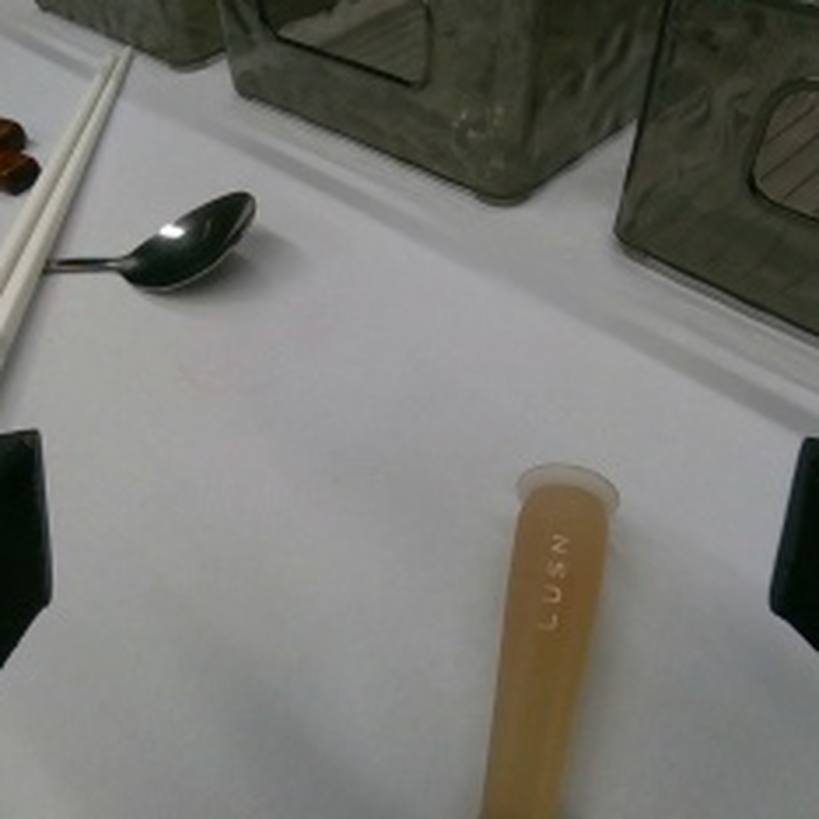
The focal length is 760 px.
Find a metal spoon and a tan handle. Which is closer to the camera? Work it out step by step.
Metal spoon: pixel (187, 250), depth ≈ 22.9 cm
Tan handle: pixel (561, 533), depth ≈ 14.8 cm
Compare the depths: 14.8 < 22.9
Closer: tan handle
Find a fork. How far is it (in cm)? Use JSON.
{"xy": [5, 169], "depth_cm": 28.3}
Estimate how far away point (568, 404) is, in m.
0.188
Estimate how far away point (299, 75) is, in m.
0.285
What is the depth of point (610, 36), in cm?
23.8
